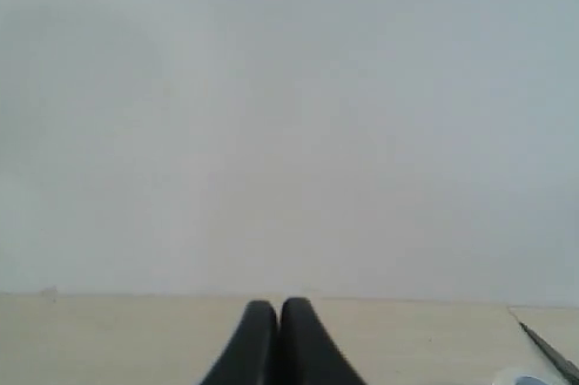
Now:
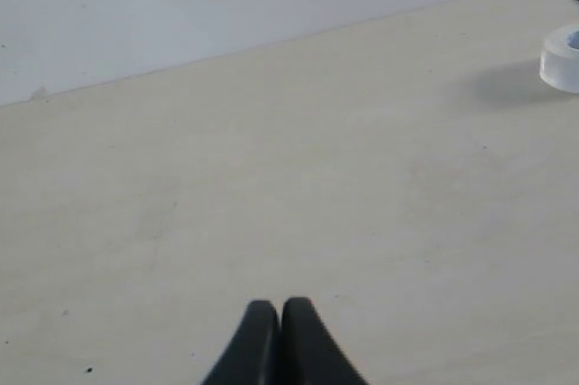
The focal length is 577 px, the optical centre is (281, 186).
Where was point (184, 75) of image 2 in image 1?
[185, 309]
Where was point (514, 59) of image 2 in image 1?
[470, 380]
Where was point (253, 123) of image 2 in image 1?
hidden
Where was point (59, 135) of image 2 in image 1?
[59, 342]
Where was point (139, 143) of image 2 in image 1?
[130, 372]
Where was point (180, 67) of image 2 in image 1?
[182, 298]
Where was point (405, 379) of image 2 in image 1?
out of view
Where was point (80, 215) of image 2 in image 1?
out of view
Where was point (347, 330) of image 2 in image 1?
out of view
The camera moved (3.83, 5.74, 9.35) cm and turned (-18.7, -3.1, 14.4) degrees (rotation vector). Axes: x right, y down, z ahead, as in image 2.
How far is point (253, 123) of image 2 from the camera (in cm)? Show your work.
In image 1: hidden, so can't triangulate
Depth by eye ≈ 52.3 cm
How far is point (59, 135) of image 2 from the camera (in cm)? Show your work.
In image 1: (59, 342)
Lens distortion: small
Without the rotation = (59, 342) rotated by (18.7, 3.1, -14.4) degrees = (123, 194)
Parallax in x = 123 − 59 = 64 px
Pixels from centre = 123 − 281 = -158 px
Depth = (focal length × move right − pixels from centre × move ahead) ÷ parallax = (577 × 3.83 − (-158) × 9.35) ÷ 64 = (2209.91 − (-1477.3)) ÷ 64 = 3687.21 ÷ 64 = 57.6 cm
